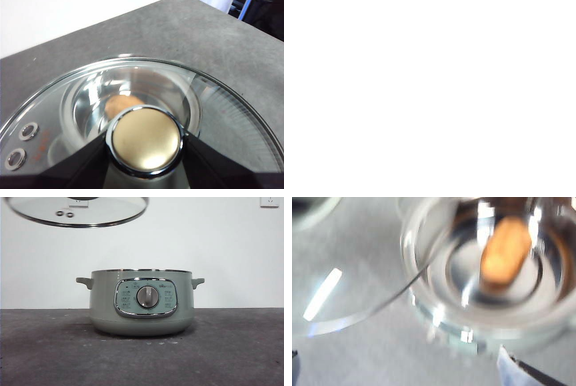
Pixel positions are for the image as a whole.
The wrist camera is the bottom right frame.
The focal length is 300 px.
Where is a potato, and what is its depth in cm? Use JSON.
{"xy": [507, 253], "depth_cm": 38.4}
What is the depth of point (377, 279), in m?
0.519
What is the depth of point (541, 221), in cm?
39.4
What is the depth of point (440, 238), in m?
0.447
